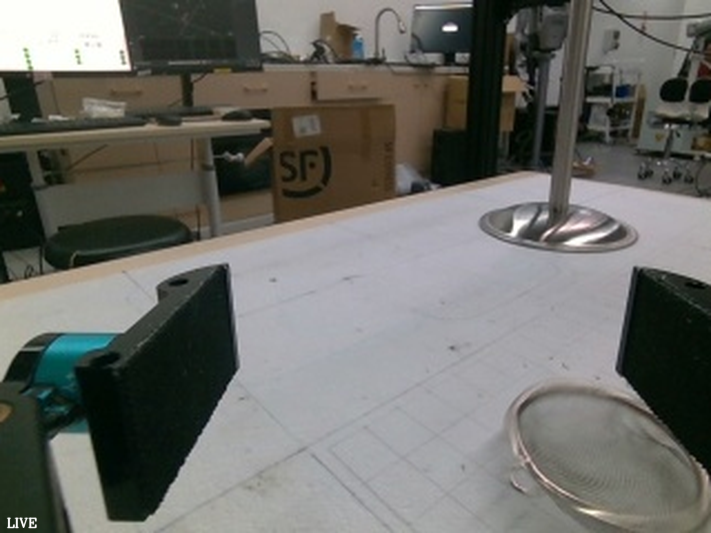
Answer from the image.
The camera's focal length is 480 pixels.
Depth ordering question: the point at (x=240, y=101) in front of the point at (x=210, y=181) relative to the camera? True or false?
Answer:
False
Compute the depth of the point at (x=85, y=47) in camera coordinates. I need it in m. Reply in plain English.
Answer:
1.51 m from the camera.
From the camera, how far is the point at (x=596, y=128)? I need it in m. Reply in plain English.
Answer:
Around 4.64 m.
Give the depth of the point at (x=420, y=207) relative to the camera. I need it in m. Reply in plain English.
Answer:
Close to 0.55 m.
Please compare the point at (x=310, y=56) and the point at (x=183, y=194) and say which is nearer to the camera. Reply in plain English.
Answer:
The point at (x=183, y=194).
